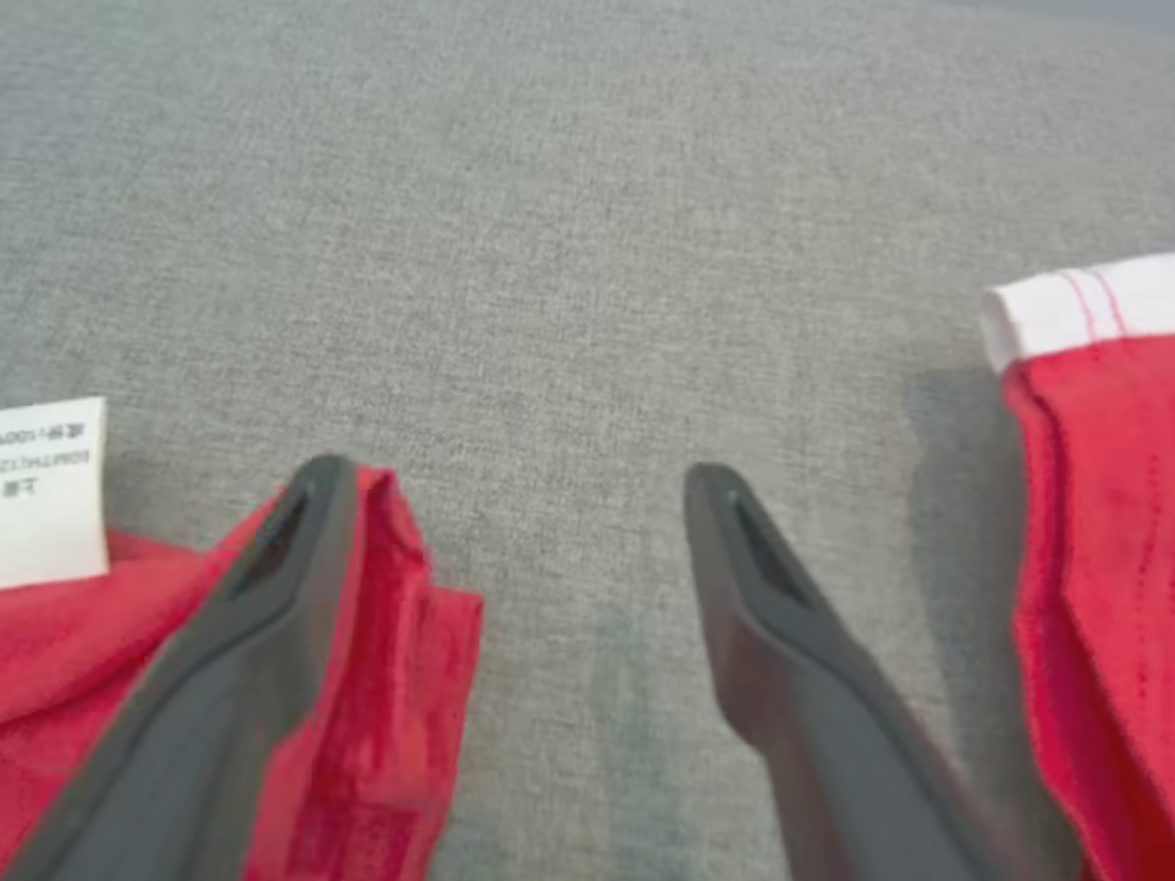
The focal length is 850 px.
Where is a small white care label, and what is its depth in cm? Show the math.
Location: (20, 537)
Opposite edges: (14, 410), (20, 586)
Size in pixels = sqrt((20 - 14)^2 + (586 - 410)^2) = 176 px
Physical size: about 2.9 cm
Distance = focal length * physical size / size in pixels = 850 * 2.9 / 176 = 14.0 cm
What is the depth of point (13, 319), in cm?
18.2
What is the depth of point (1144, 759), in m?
0.114
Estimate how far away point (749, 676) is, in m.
0.085
